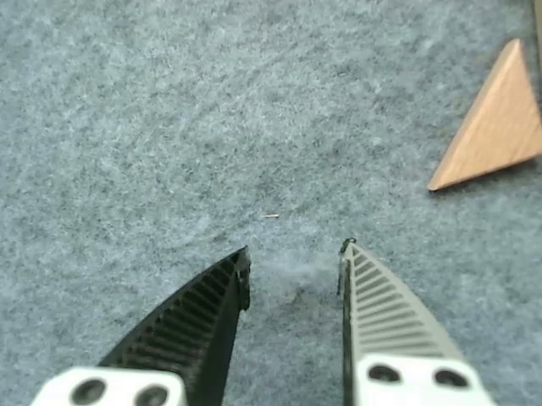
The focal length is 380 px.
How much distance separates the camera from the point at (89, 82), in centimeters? 13.7 centimeters
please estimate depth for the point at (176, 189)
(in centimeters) 13.7 centimeters
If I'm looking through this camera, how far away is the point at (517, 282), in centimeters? 12.4 centimeters
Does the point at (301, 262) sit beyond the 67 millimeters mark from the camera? yep
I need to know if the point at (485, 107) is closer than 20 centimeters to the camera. yep
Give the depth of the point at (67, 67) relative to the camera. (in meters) 0.137 meters
